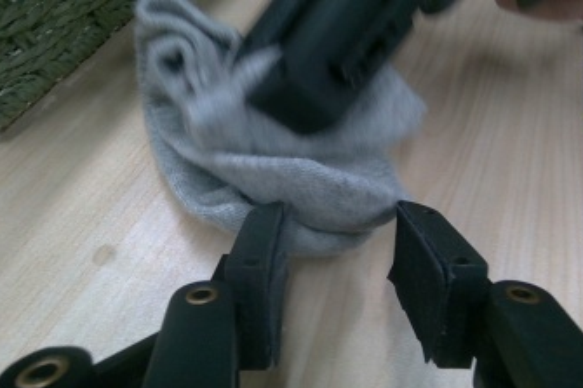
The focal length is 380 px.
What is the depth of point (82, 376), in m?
0.05
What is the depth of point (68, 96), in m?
0.13
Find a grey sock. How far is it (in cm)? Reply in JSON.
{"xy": [301, 187], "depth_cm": 8.7}
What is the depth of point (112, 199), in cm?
11.6
